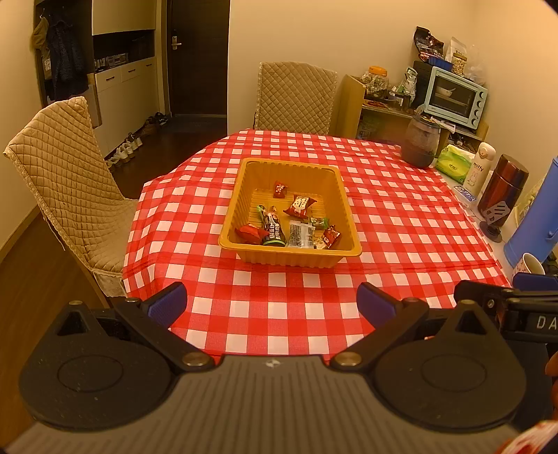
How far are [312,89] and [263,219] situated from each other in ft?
3.66

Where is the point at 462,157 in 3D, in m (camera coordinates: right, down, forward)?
(0.685, -0.224, 0.728)

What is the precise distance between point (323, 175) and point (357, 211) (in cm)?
11.2

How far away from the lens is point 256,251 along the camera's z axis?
37.6cm

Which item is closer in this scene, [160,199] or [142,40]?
[160,199]

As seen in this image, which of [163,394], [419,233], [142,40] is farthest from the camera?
[142,40]

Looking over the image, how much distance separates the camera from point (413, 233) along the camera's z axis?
1.710 ft

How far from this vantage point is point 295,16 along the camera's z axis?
1.21m

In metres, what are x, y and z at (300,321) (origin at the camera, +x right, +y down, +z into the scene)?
(0.041, 0.146, 0.356)

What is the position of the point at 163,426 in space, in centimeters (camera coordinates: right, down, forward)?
(-2.1, 4.0, 3.6)

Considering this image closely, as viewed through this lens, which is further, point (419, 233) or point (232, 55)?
point (232, 55)

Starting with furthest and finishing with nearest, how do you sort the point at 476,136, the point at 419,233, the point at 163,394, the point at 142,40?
the point at 142,40, the point at 476,136, the point at 419,233, the point at 163,394

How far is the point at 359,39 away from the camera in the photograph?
1.26 meters

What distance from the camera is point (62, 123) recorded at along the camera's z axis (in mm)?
659

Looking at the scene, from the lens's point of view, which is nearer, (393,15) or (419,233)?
(419,233)

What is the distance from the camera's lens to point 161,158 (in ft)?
7.45

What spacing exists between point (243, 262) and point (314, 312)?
0.477 ft

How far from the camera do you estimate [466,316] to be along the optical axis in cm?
7.1

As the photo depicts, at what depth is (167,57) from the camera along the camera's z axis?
8.776 ft

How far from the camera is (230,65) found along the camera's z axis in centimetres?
143.2

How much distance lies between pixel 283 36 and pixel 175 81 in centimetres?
223.1

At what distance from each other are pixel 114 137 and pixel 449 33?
9.832 ft

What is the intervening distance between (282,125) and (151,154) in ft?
5.10
